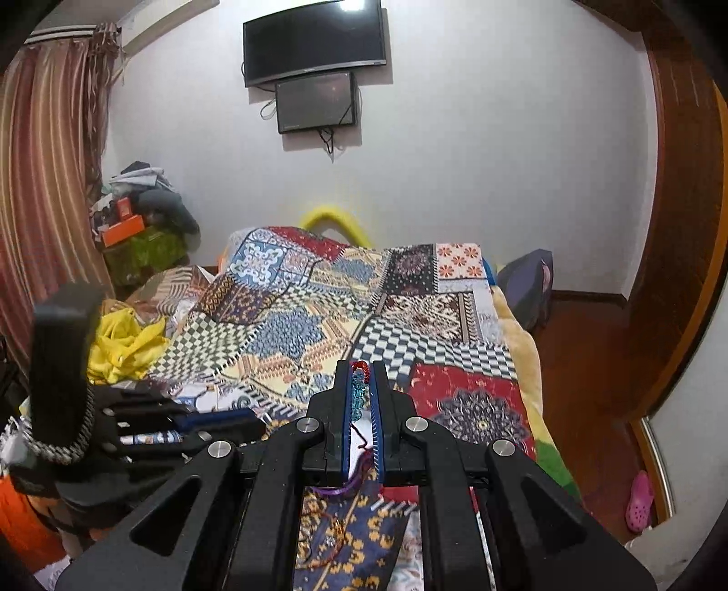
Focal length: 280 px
Please report the distance between the lens and the spot at (412, 329). Round it.

~0.47m

Find the difference in distance from the camera, the spot at (149, 202) versus the spot at (343, 340). Round it.

~0.84m

Can you tell me whether the spot at (372, 304) or the spot at (238, 233) is closer to the camera?

the spot at (372, 304)

quick q: the spot at (338, 252) under 2m from the cam? True or false?

true

Kindly provide the distance between the spot at (375, 300) and the spot at (372, 304). Round it.

~0.02m

